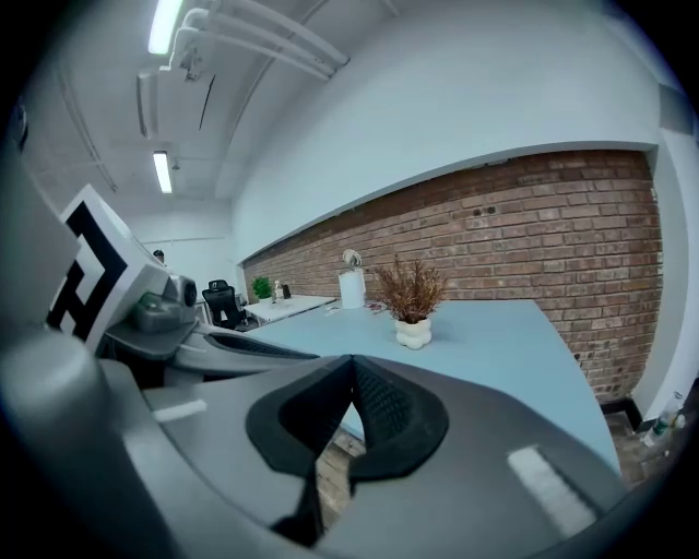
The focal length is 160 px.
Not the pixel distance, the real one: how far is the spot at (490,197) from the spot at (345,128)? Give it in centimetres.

101.4 centimetres

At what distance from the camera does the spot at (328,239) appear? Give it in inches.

54.1 inches

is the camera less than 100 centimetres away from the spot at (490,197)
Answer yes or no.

yes

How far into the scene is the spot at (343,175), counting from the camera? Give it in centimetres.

100.0 centimetres

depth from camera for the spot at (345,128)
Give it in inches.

36.2 inches

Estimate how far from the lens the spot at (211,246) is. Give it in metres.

2.924 metres

